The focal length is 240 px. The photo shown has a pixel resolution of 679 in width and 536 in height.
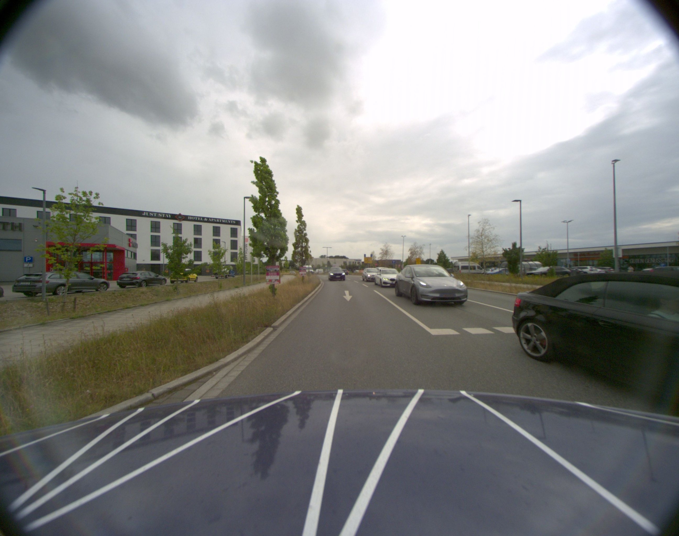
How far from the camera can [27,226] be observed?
24.4 m

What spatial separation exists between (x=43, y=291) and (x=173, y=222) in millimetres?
49808

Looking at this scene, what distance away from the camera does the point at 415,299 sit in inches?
357

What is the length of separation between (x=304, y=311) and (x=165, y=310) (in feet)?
17.1

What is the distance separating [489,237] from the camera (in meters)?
27.7

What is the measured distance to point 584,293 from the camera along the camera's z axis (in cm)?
316

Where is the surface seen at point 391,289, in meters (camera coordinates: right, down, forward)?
(3.61, 1.36, 17.14)

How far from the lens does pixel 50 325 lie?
21.5 feet

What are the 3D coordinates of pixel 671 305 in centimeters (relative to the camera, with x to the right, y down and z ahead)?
(323, 34, 233)

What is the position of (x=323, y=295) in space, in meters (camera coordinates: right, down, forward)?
(-1.01, 1.47, 14.37)

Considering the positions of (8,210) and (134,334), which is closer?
(134,334)

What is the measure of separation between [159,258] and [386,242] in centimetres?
5359

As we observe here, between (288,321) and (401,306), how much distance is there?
4738mm

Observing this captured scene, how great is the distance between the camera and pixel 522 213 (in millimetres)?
20221

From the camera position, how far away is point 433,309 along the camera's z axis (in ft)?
29.5

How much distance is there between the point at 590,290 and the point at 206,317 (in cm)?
703

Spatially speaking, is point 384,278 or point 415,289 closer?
point 415,289

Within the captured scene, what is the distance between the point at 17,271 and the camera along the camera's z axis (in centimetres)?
2409

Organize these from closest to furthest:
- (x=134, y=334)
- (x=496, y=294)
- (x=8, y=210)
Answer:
(x=134, y=334) < (x=496, y=294) < (x=8, y=210)

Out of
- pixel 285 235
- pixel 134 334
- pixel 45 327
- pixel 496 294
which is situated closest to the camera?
pixel 134 334

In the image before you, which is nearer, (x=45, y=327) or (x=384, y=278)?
(x=45, y=327)

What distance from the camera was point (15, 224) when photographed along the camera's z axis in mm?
24007

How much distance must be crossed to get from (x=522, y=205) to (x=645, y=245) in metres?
53.1
